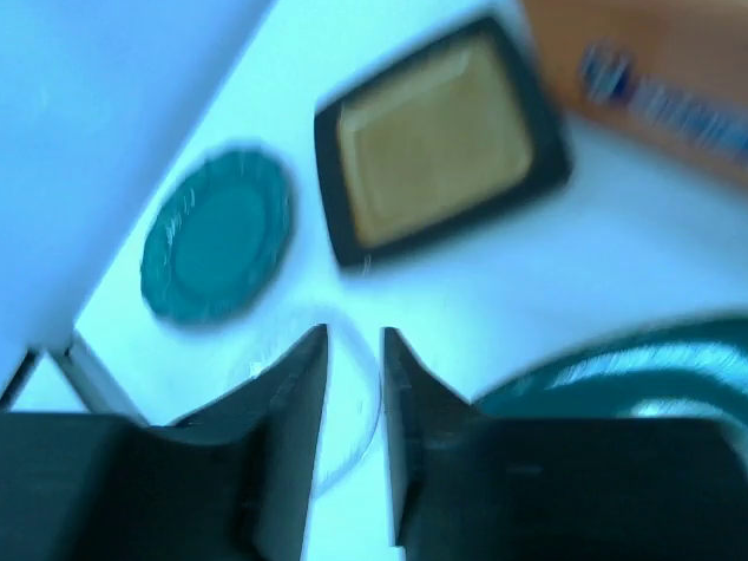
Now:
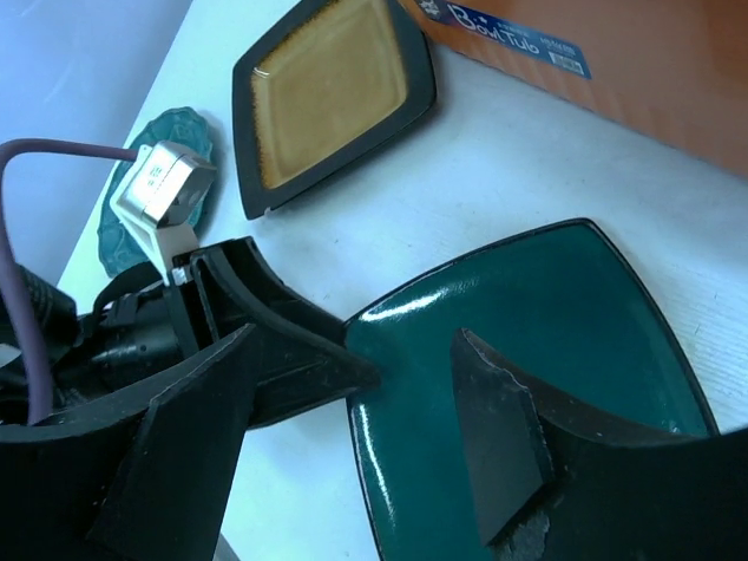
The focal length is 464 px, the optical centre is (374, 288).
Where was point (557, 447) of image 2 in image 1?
on the gripper
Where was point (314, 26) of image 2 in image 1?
[410, 83]
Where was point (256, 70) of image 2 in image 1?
[342, 119]
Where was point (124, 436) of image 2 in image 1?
on the gripper
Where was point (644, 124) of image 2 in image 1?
out of view
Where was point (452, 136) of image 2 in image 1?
[578, 208]
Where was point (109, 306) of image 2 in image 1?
moved
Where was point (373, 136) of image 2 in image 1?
[495, 200]
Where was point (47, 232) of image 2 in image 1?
[75, 263]
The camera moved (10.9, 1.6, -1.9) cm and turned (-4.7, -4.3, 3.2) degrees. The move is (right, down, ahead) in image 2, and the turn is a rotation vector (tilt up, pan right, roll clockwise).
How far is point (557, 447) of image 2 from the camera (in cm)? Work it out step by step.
Match in image 1: it moves with the camera, so can't triangulate
Depth ≈ 6.8 cm
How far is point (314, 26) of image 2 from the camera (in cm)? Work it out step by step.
Match in image 1: (410, 83)
Lens distortion: small
Without the rotation = (410, 83) rotated by (4.7, 4.3, -3.2) degrees = (434, 31)
Shift in x = 434 - 314 = 120 px
Pixels from centre = 434 - 374 = 60 px
Depth = (focal length · move right - pixels from centre · move ahead) / shift = (464 · 10.9 - 60 · (-1.9)) / 120 = (5057.6 - (-114)) / 120 = 5171.6 / 120 = 43.1 cm
